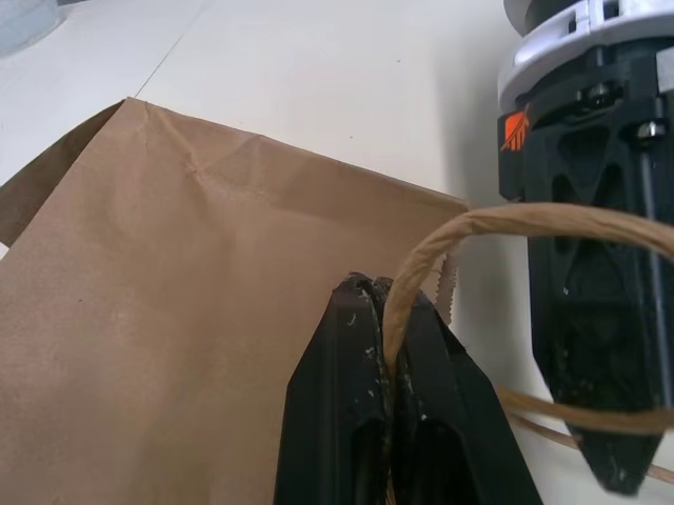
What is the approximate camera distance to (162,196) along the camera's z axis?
0.416 feet

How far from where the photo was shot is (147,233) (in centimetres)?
12.1

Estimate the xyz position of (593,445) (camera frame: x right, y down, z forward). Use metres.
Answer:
(0.055, 0.042, 0.089)

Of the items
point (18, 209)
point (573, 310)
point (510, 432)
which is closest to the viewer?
point (510, 432)

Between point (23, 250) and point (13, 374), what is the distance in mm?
33

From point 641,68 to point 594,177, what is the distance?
1.06 inches

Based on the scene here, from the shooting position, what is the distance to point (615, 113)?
9.3cm

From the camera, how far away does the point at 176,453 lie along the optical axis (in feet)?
0.312

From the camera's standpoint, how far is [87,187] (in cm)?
12.0

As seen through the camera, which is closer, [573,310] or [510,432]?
[510,432]

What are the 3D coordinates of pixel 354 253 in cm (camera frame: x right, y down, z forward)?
(0.5, 0.0, 12.0)

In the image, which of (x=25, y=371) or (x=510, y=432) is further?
(x=25, y=371)

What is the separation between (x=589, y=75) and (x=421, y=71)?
0.206m

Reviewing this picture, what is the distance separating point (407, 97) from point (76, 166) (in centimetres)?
21.4

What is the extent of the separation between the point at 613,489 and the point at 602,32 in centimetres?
10.9

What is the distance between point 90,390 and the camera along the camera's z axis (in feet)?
0.333

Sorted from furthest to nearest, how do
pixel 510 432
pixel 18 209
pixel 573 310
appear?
1. pixel 18 209
2. pixel 573 310
3. pixel 510 432

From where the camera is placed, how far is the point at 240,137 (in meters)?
0.136

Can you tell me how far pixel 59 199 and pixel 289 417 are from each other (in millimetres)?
99

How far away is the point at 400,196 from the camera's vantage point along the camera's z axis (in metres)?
0.121

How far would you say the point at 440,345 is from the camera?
0.217 feet

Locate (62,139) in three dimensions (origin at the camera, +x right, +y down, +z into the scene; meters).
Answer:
(-0.081, -0.034, 0.121)

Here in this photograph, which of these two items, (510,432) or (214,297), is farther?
(214,297)
